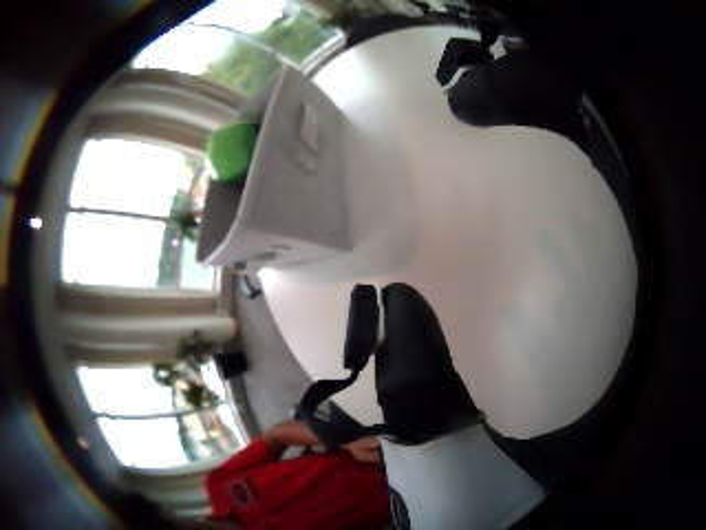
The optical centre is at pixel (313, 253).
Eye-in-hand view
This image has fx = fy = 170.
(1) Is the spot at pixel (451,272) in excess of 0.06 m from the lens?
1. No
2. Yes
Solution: 2
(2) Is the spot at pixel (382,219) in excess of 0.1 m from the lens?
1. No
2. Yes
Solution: 2
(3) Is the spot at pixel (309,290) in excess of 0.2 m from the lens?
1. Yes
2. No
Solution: 1
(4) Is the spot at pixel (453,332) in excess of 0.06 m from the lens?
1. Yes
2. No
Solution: 1
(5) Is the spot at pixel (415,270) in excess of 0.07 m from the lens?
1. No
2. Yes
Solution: 2
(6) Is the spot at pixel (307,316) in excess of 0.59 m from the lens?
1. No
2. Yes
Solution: 1
